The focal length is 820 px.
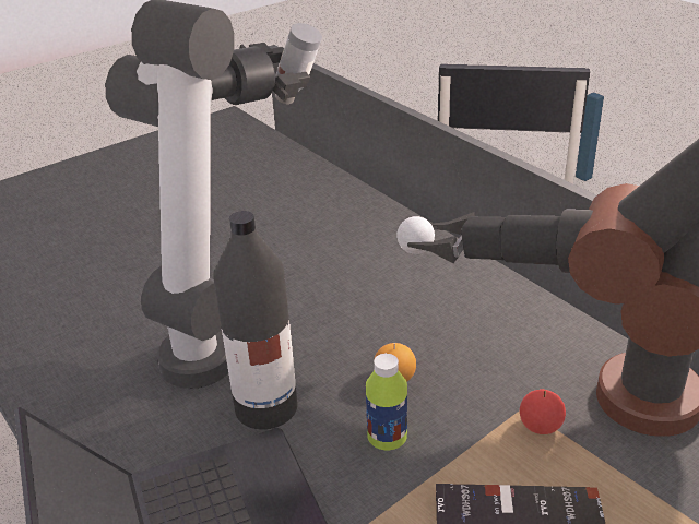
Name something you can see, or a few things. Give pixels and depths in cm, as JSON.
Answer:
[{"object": "ball", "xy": [414, 234], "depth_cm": 112.7}, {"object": "bottle", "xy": [387, 404], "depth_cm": 103.3}]

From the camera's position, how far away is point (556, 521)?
964 mm

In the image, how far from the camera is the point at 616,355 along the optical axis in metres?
1.17

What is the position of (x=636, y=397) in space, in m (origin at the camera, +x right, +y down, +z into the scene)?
(0.381, 0.181, 1.093)

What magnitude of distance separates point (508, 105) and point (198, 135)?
1519 millimetres

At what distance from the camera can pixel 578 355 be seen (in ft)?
4.00

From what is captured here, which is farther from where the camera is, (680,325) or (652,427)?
(652,427)

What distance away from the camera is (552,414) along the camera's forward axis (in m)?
1.06

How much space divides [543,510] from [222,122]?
1267 millimetres

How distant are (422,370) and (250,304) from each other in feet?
1.07

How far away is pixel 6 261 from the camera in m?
1.49

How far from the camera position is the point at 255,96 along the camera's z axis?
117.0cm

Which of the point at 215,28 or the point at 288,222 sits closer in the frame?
the point at 215,28

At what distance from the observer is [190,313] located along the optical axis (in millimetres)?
1111

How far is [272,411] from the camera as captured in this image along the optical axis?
3.618 ft

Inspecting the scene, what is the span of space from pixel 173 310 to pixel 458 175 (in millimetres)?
707

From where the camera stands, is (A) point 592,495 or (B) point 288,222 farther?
(B) point 288,222

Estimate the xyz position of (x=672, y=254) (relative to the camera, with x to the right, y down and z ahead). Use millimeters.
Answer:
(381, -8, 972)
